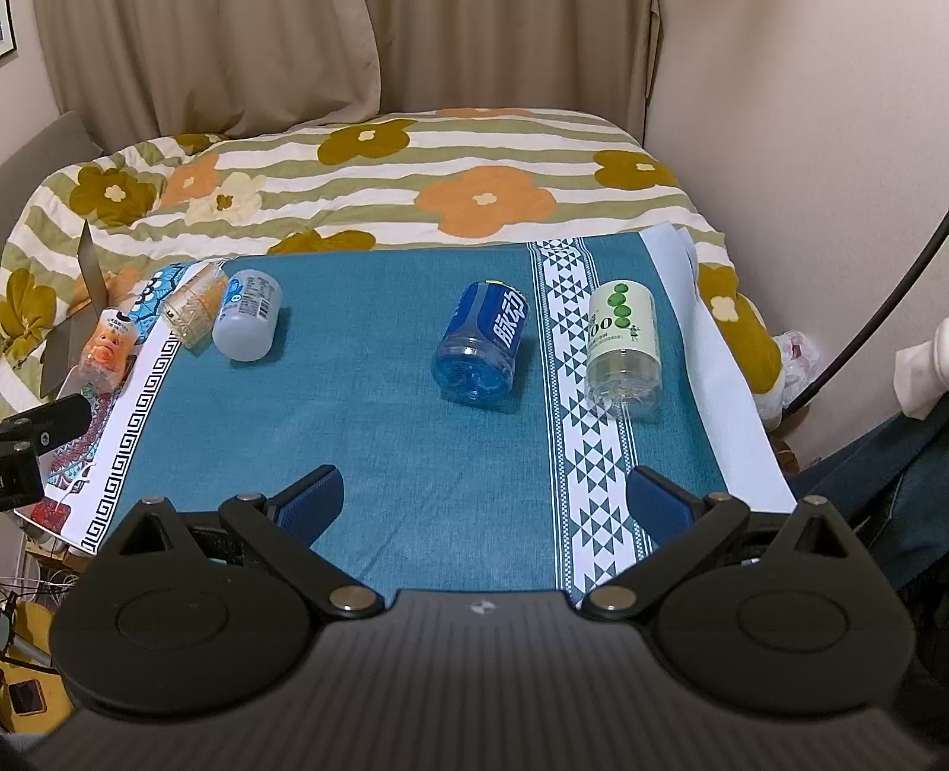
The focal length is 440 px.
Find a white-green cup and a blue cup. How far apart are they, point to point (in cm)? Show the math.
White-green cup: at (623, 350), depth ≈ 32.1 cm
Blue cup: at (484, 344), depth ≈ 32.7 cm
Difference across the image ≈ 10.5 cm
Depth difference = 32.7 − 32.1 = 0.6 cm
Distance = √(difference across the image² + depth difference²) = √(10.5² + 0.6²) = 10.5 cm
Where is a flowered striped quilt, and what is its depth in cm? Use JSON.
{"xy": [386, 172], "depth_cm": 97.6}
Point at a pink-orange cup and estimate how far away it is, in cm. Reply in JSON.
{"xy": [107, 350], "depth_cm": 35.0}
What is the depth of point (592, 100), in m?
1.340
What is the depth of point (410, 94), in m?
1.300
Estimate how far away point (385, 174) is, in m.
0.968
